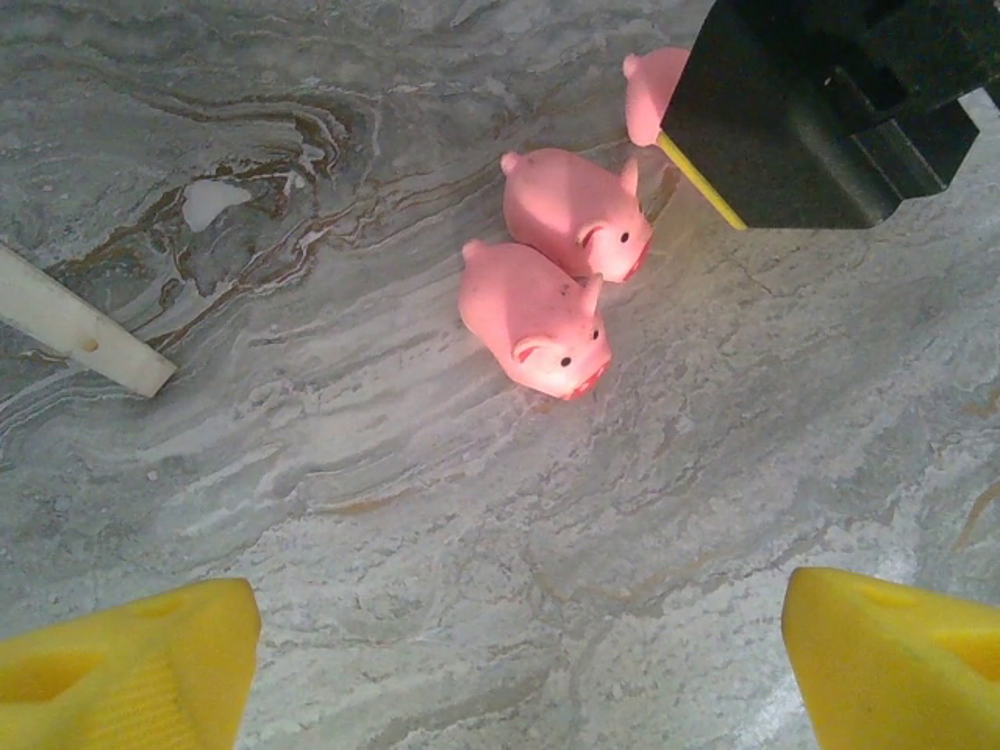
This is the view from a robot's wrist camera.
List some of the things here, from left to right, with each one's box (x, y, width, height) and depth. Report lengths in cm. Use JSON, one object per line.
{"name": "white wooden stick", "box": [0, 242, 177, 155], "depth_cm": 12.5}
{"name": "pink pig toy", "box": [459, 239, 152, 161], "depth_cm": 15.8}
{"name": "pink pig toy", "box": [500, 148, 152, 135], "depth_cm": 17.1}

